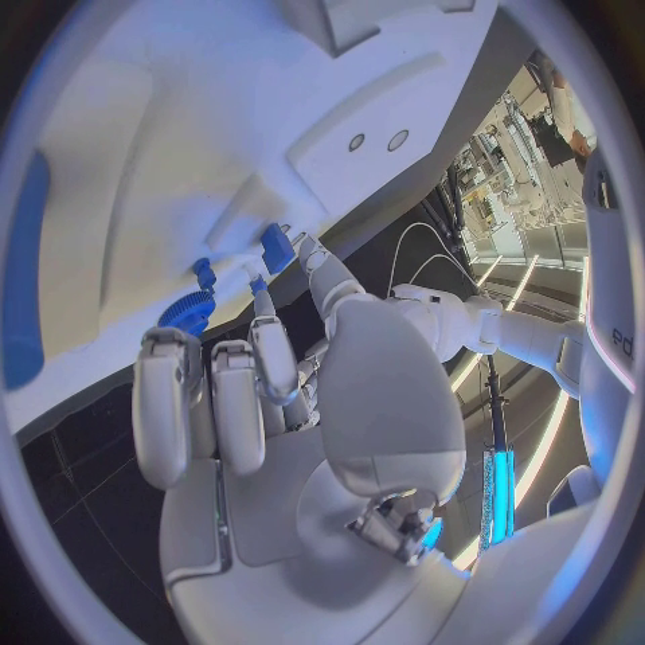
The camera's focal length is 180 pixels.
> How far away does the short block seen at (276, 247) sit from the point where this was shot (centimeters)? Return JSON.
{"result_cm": 12.6}
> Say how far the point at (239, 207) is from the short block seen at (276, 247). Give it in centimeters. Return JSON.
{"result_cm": 3.8}
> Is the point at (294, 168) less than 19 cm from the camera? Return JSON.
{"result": true}
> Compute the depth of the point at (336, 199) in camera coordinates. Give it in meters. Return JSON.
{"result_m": 0.161}
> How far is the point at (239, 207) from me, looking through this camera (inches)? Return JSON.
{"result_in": 3.7}
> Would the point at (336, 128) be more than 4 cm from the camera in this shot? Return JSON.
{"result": true}
